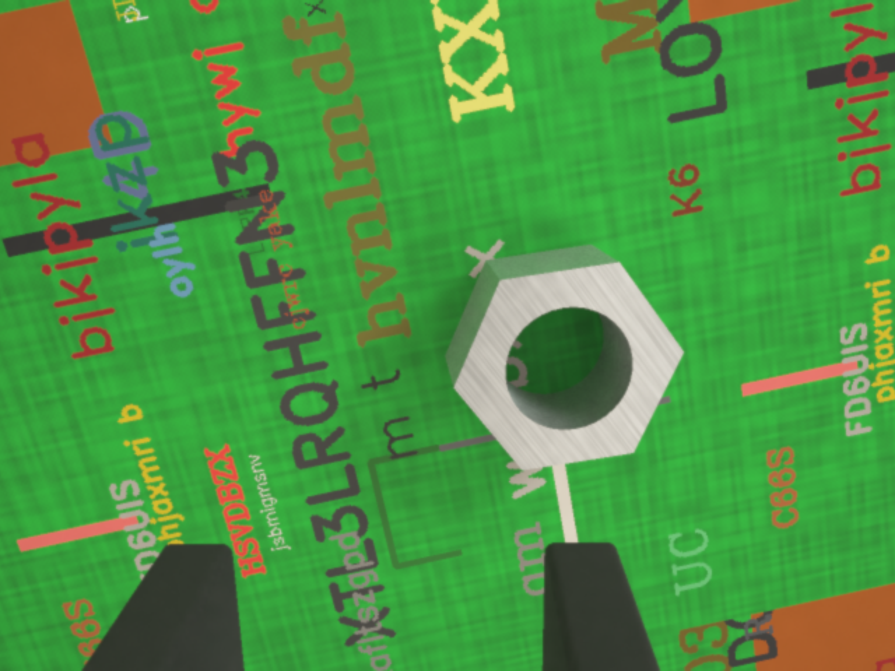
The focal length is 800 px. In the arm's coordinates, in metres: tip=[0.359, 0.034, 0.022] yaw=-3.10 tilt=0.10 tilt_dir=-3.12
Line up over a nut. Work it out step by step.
Nut: at (590, 403)
Going straight down, the gripper lands at: (385, 424)
Error right in the image ≈ 0.041 m
Error up in the image ≈ 0.007 m
Image right, in the arm's axes = (cos(yaw), sin(yaw)) = (cos(-3.10), sin(-3.10)) = (-0.999, -0.042)
Image up, in the arm's axes = (-sin(yaw), cos(yaw)) = (0.042, -0.999)
Move = error right × image right + error up × image up = 0.041 × (-0.999, -0.042) + 0.007 × (0.042, -0.999) = (-0.041, -0.009) m
Target = tip + move = (0.359, 0.034) + (-0.041, -0.009) = (0.318, 0.025) m
Distance to move = √((-0.041)² + (-0.009)²) = 0.042 m
Lined up before moving (within 0.02 m)? 0.042 ≥ 0.02, so no
